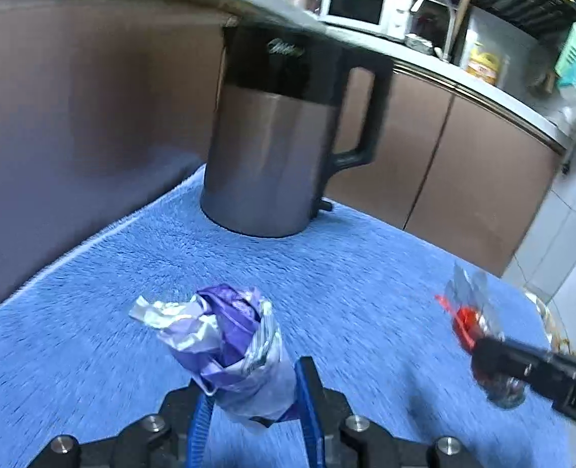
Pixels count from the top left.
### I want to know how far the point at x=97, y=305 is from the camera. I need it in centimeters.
22.7

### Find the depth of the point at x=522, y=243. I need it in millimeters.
927

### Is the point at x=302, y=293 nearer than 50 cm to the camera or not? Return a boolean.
true

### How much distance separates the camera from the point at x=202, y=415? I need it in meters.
0.082

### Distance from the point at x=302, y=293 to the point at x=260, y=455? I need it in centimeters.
16.4

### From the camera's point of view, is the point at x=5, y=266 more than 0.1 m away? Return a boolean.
true

